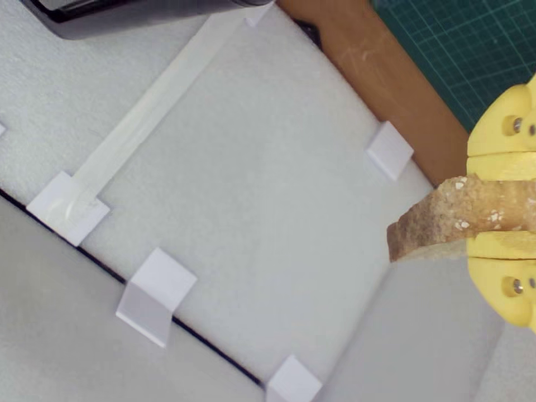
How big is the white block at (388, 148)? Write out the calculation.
Actual size ≈ 7.9 cm
Edge pixels: (374, 134), (405, 165)
Size in pixels = √((405 − 374)² + (165 − 134)²) = 44 px
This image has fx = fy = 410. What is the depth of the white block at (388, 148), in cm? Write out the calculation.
Depth = focal length × actual size / size in pixels = 410 × 7.9 / 44 = 73.6 cm
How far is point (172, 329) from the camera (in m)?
0.533
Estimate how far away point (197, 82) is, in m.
0.571
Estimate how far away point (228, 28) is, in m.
0.587
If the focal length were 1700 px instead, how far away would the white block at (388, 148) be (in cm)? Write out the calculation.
Depth = focal length × actual size / size in pixels = 1700 × 7.9 / 44 = 305.2 cm
